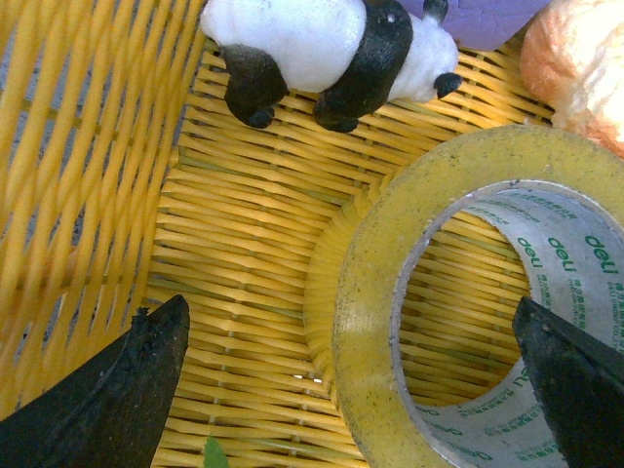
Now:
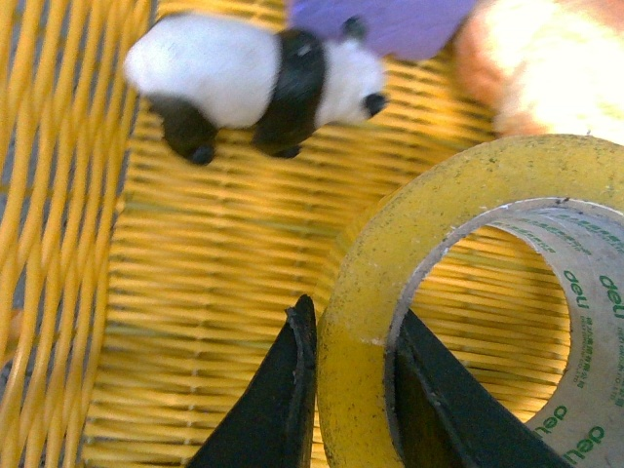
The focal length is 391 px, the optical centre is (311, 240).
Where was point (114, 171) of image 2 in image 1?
[172, 123]
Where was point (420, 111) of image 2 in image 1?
[475, 103]
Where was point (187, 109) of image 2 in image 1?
[263, 65]
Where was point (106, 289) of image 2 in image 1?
[153, 240]
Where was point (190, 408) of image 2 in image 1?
[223, 368]
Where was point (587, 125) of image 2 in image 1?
out of view
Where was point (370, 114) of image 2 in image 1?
[436, 96]
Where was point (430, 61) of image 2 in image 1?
[491, 54]
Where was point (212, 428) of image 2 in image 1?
[241, 391]
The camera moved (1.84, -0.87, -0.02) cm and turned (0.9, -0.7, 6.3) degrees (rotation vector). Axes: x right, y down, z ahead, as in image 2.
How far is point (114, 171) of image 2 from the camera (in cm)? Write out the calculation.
Match in image 1: (172, 123)
Lens distortion: small
With the camera's turn undone = (172, 123) rotated by (-0.9, 0.7, -6.3) degrees = (166, 146)
Shift in x = 166 − 114 = 52 px
Pixels from centre = 166 − 311 = -145 px
Depth = (focal length × move right − pixels from centre × move ahead) ÷ shift = (391 × 1.84 − (-145) × (-0.02)) ÷ 52 = (719.44 − 2.9) ÷ 52 = 716.54 ÷ 52 = 13.8 cm
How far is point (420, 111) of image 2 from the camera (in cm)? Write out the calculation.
Match in image 1: (475, 103)
Lens distortion: small
With the camera's turn undone = (475, 103) rotated by (-0.9, 0.7, -6.3) degrees = (464, 92)
Shift in x = 464 − 420 = 44 px
Pixels from centre = 464 − 311 = 153 px
Depth = (focal length × move right − pixels from centre × move ahead) ÷ shift = (391 × 1.84 − 153 × (-0.02)) ÷ 44 = (719.44 − (-3.06)) ÷ 44 = 722.5 ÷ 44 = 16.4 cm
